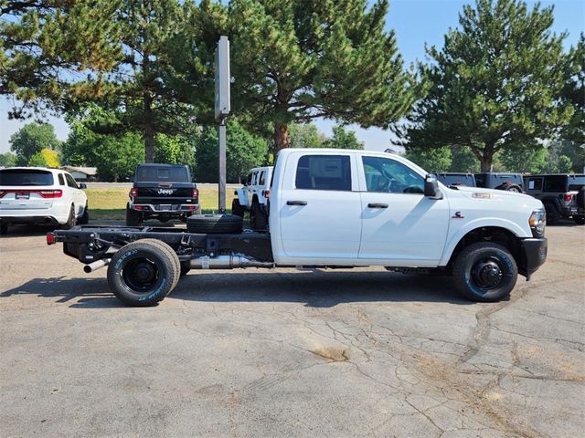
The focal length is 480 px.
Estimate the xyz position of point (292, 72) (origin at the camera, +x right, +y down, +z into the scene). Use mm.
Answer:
(-16, -5145, 16750)

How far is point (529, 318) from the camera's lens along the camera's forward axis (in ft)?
18.9

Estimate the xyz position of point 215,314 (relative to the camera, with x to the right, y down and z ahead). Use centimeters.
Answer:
(-92, 114, 569)

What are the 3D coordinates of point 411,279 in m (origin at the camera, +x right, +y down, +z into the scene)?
(1.98, 1.01, 7.91)

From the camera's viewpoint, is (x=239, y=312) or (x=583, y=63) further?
(x=583, y=63)

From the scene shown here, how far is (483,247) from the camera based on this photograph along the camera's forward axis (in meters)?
6.30

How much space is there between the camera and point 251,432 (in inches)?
122

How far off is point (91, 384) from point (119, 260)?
2390 millimetres

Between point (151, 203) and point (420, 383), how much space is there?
1076 centimetres

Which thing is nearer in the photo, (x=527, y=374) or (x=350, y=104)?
(x=527, y=374)

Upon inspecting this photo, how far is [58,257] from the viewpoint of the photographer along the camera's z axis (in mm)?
9500

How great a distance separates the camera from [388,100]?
18.5m

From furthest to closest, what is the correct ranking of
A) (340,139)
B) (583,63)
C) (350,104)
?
1. (340,139)
2. (583,63)
3. (350,104)

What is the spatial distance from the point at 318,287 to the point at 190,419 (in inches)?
161

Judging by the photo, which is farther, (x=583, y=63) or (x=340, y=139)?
(x=340, y=139)

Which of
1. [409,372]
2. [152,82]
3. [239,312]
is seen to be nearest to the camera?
[409,372]

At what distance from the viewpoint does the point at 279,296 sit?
6648mm

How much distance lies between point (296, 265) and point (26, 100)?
1454cm

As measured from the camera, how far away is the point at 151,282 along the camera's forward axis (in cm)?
611

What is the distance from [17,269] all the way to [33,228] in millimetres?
6905

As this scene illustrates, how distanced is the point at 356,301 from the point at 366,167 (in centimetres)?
179

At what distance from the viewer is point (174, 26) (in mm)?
21016

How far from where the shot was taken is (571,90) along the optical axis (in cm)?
2909
